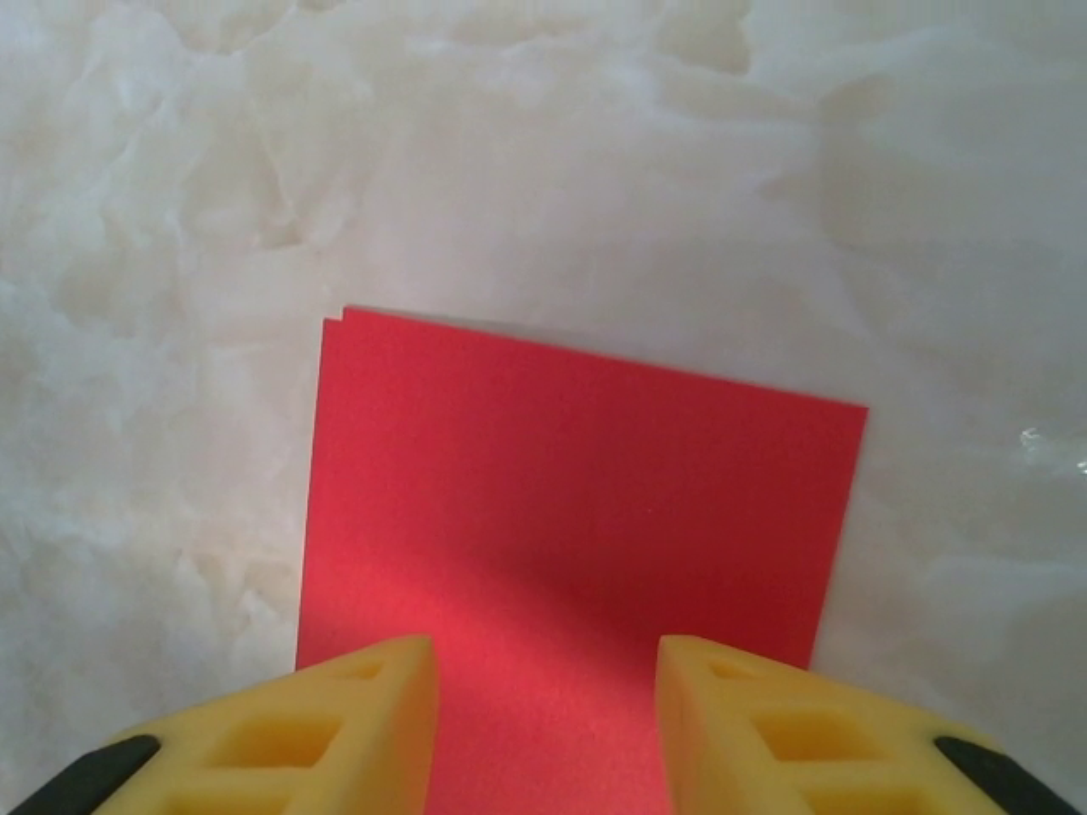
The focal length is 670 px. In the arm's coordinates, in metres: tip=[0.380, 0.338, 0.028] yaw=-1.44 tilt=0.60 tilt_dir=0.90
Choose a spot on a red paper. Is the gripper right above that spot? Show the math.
Red paper: at (578, 510)
Spot straight below the gripper: (593, 627)
Gap right in the picture ≈ -0.002 m
Gap up in the picture ≈ 0.019 m
Picture right, in the arm's axes = (cos(yaw), sin(yaw)) = (cos(-1.44), sin(-1.44)) = (0.130, -0.991)
Picture up, in the arm's axes = (-sin(yaw), cos(yaw)) = (0.991, 0.130)
Move = gap right · picture right + gap up · picture up = -0.002 · (0.130, -0.991) + 0.019 · (0.991, 0.130) = (0.019, 0.004) m
Target = tip + move = (0.380, 0.338) + (0.019, 0.004) = (0.399, 0.342) m
Length of the move = √(0.019² + 0.004²) = 0.019 m
Lined up (within 0.02 m)? 0.019 < 0.02, so yes
